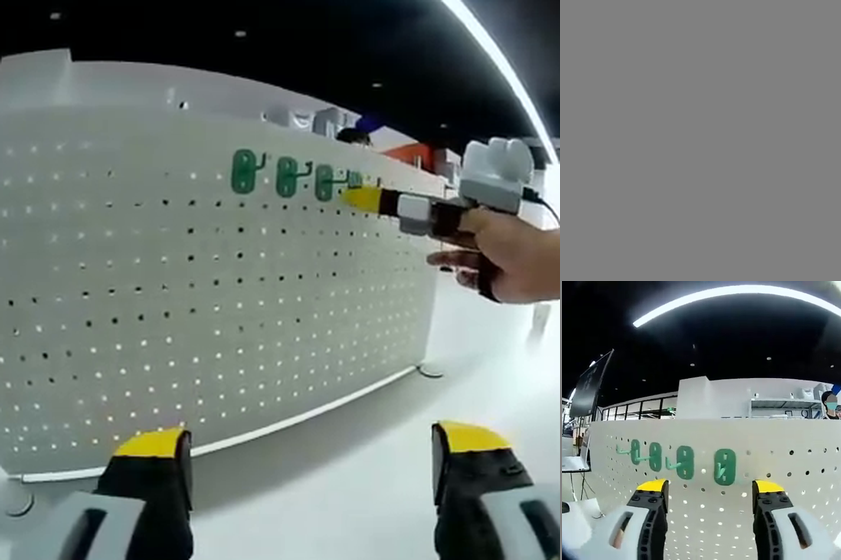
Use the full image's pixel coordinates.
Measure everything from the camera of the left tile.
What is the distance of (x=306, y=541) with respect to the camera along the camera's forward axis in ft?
0.655

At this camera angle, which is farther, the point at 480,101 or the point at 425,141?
the point at 425,141

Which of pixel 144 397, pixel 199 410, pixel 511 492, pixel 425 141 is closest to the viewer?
pixel 511 492

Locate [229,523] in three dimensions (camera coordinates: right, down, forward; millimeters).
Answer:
(-55, 230, 220)

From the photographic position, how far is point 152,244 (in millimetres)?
257

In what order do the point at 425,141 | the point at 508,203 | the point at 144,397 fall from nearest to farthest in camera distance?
the point at 508,203, the point at 144,397, the point at 425,141

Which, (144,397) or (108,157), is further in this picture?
(144,397)

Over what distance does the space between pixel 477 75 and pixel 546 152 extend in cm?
256.5

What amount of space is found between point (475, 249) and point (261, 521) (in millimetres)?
360

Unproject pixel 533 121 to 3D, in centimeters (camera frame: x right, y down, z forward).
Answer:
(296.1, -196.5, 231.7)

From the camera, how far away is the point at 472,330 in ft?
2.490

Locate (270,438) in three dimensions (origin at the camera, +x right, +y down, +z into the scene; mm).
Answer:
(-17, 204, 357)

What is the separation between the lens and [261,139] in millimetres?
292

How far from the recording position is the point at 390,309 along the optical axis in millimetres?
461

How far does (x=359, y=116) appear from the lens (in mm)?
3464

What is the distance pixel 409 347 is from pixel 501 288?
0.312 m

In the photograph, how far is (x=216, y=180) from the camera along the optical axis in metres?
0.278

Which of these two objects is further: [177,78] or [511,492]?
[177,78]

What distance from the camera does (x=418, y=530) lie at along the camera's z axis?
7.66 inches

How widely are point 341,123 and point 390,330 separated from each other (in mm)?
2854

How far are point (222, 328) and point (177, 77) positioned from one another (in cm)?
287.3

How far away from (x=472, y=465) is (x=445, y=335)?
2.505 feet

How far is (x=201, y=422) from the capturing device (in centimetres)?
31.5
